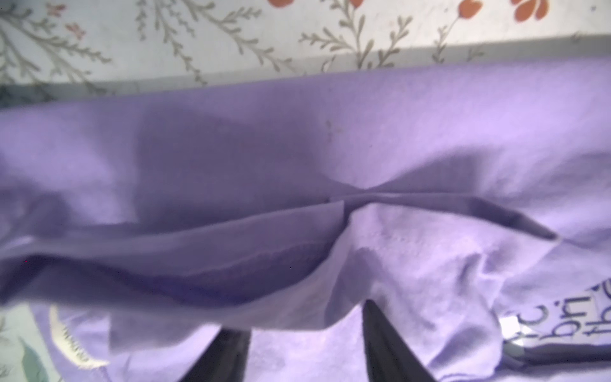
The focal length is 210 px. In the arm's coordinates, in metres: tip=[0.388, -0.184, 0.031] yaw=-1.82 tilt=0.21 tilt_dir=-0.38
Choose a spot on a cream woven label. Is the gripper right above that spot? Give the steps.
Cream woven label: at (64, 341)
Going straight down, the gripper lands at: (303, 302)
Error right in the image ~ -0.122 m
Error up in the image ~ -0.025 m
Image right, in the arm's axes = (cos(yaw), sin(yaw)) = (cos(-1.82), sin(-1.82)) = (-0.247, -0.969)
Image up, in the arm's axes = (-sin(yaw), cos(yaw)) = (0.969, -0.247)
Move = error right * image right + error up * image up = -0.122 * (-0.247, -0.969) + (-0.025) * (0.969, -0.247) = (0.006, 0.124) m
Goal = tip + move = (0.388, -0.184) + (0.006, 0.124) = (0.394, -0.060) m
Distance to move = sqrt(0.006**2 + 0.124**2) = 0.124 m
Lined up (within 0.02 m)? 0.124 >= 0.02, so no
